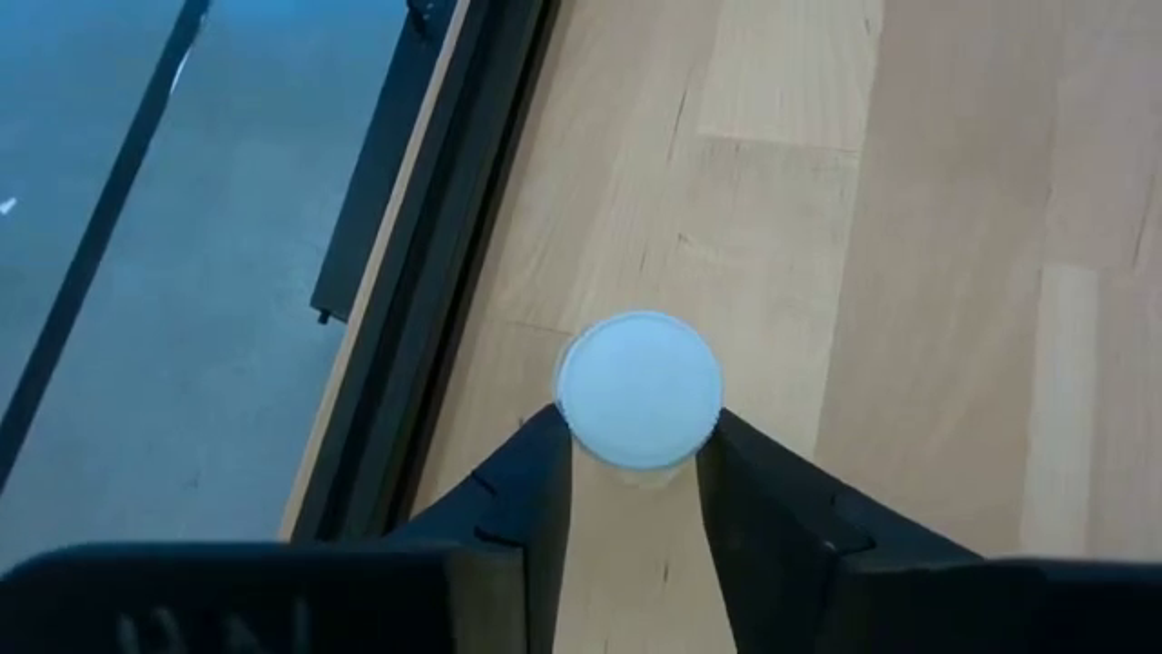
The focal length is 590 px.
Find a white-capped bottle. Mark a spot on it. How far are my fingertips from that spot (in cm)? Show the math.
Where the fingertips would meet: pixel (641, 436), depth ≈ 11.0 cm
White-capped bottle: pixel (638, 393), depth ≈ 9.6 cm
Ahead = object depth − fingertip depth = 9.6 − 11.0 = -1.4 cm
Right of the fingertips ≈ -0.2 cm
Down from the fingertips ≈ -0.9 cm
Total distance = √(ahead² + right² + down²) = √((-1.4)² + (-0.2)² + (-0.9)²) = 1.7 cm
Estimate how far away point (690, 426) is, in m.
0.093
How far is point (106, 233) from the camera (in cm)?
122.8
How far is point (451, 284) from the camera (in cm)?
15.8
